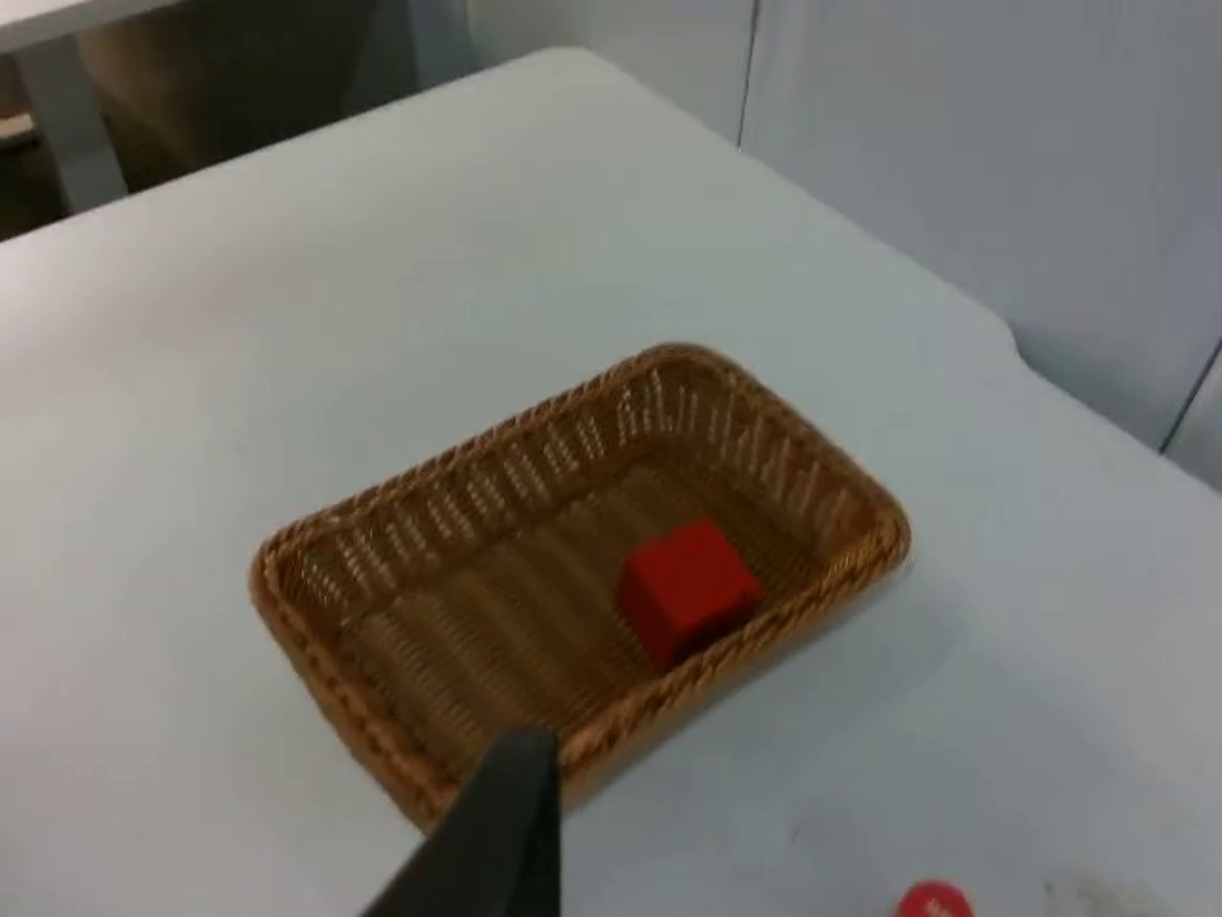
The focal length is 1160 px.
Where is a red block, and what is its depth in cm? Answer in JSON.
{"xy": [690, 591], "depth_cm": 55.8}
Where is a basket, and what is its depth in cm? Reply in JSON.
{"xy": [440, 606], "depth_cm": 61.1}
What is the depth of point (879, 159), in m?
0.829
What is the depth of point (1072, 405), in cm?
75.3
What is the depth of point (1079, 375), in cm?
78.4
